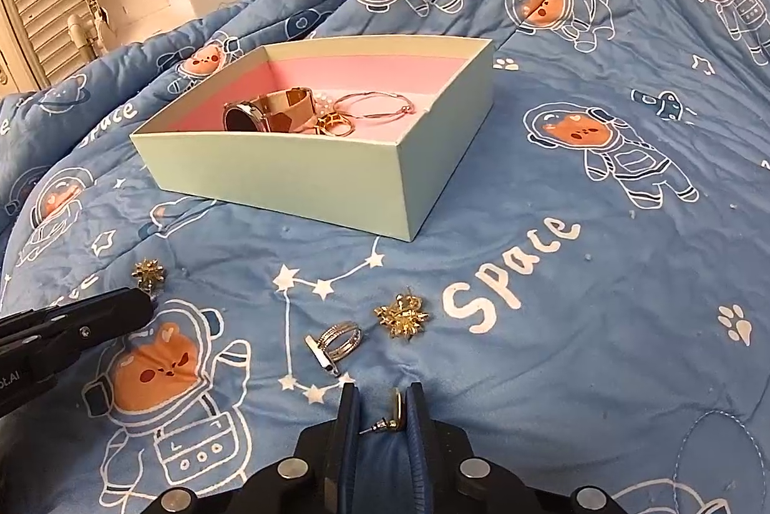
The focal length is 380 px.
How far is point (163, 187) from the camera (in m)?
0.231
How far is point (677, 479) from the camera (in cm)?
8.6
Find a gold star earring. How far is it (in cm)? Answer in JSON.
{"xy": [402, 317], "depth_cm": 14.0}
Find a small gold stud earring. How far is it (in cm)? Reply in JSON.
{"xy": [390, 416], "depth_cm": 11.9}
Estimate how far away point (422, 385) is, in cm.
12.4
